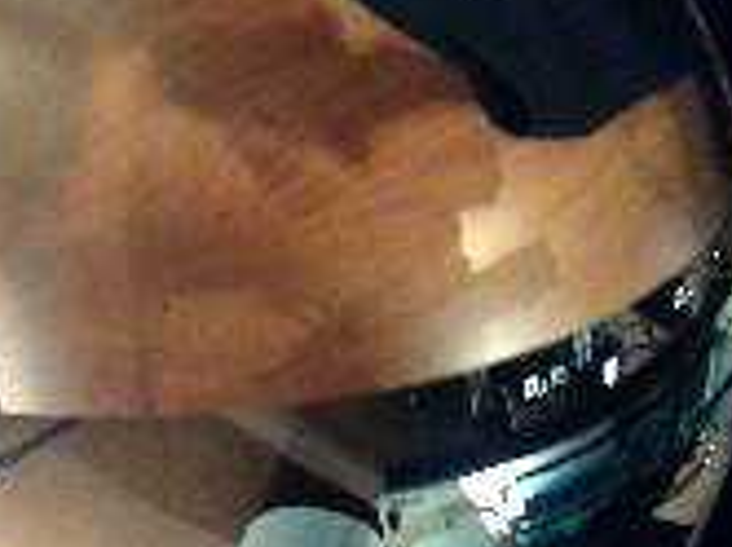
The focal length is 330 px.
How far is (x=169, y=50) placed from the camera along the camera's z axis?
18.2 cm

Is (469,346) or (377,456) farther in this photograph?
(377,456)

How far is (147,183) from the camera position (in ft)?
0.647

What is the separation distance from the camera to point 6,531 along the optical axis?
133.7cm

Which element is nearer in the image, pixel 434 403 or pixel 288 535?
pixel 434 403

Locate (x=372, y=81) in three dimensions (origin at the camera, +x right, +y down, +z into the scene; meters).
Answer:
(0.013, -0.111, 0.193)

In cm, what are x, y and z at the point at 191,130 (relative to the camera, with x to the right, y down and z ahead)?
(-10.8, -10.1, 19.3)

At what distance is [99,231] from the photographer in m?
0.201

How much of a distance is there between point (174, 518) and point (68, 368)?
4.745 feet

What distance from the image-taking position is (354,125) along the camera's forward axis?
0.197 meters

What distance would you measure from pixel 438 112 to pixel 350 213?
8.0cm

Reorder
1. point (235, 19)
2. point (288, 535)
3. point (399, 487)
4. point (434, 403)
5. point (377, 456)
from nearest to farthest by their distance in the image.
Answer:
1. point (235, 19)
2. point (399, 487)
3. point (434, 403)
4. point (288, 535)
5. point (377, 456)

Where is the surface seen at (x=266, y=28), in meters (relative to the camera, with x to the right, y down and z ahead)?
(-0.046, -0.160, 0.184)

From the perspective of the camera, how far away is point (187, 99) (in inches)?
7.44

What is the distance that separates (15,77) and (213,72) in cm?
24.9

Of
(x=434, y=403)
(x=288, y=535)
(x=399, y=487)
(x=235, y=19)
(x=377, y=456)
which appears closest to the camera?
(x=235, y=19)

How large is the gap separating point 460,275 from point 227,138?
0.167 meters

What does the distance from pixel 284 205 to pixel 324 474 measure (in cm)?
109.8

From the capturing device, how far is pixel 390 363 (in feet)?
0.722

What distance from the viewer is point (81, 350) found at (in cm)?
21.9

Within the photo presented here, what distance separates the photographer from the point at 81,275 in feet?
0.679

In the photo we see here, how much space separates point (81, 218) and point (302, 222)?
0.617ft

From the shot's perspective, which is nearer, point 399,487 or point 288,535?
point 399,487
